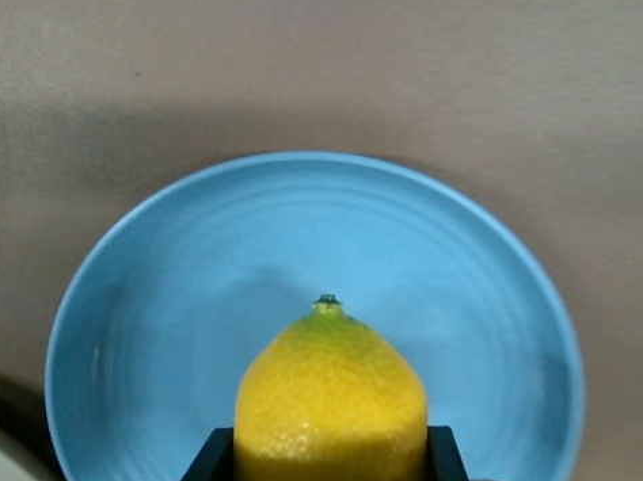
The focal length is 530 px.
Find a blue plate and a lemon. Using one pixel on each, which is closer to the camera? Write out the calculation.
Blue plate: at (223, 258), depth ~ 19.1 cm
Lemon: at (331, 403), depth ~ 13.3 cm
Compare the depths: 13.3 < 19.1
Closer to the camera: lemon
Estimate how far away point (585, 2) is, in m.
0.180
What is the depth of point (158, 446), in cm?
20.9
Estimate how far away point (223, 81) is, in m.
0.187
